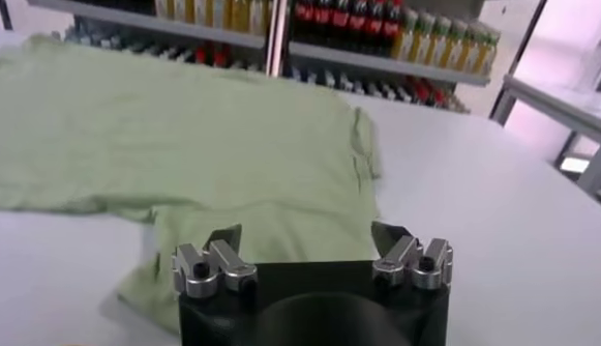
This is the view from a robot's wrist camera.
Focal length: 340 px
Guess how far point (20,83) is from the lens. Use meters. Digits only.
0.455
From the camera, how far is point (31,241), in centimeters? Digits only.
24.2
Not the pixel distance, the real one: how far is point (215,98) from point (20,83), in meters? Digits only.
0.242
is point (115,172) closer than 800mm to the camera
Yep.
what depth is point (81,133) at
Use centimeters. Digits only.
37.5
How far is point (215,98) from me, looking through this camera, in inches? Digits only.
20.6
